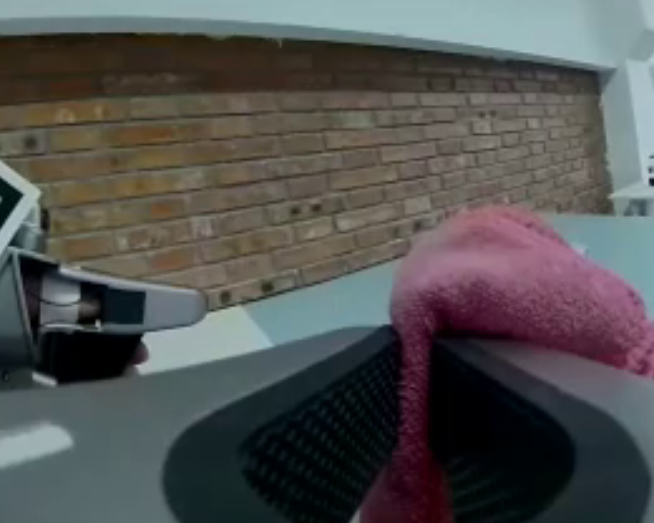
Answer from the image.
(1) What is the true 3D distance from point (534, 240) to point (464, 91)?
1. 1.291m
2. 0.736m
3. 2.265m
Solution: 1
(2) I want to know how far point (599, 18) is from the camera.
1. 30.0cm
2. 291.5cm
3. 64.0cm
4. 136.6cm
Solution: 4
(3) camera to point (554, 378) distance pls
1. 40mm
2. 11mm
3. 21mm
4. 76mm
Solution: 4
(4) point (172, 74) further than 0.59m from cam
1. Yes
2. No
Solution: 1
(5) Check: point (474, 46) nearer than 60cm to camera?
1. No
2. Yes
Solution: 1
